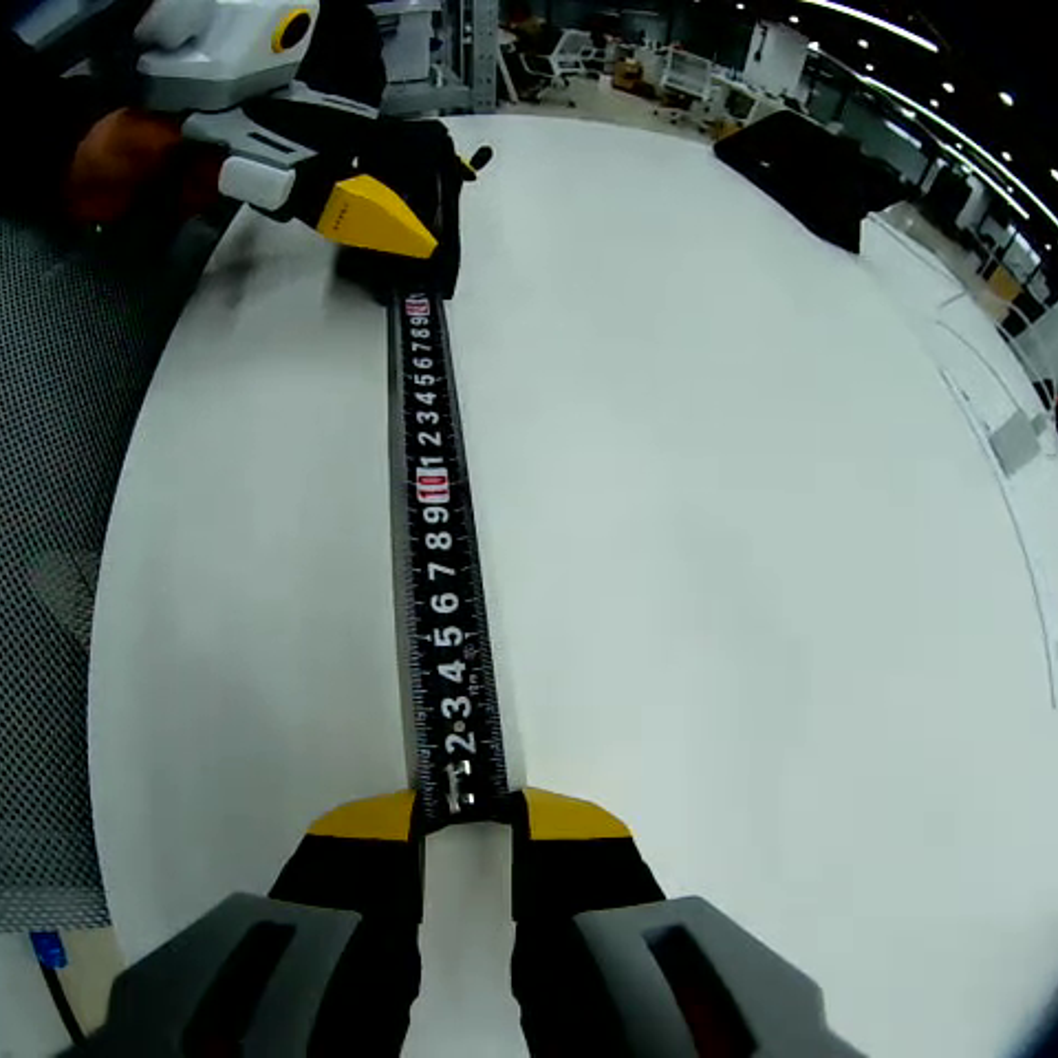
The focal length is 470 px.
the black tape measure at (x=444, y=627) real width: 0.8 inches
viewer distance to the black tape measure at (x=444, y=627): 4.7 inches
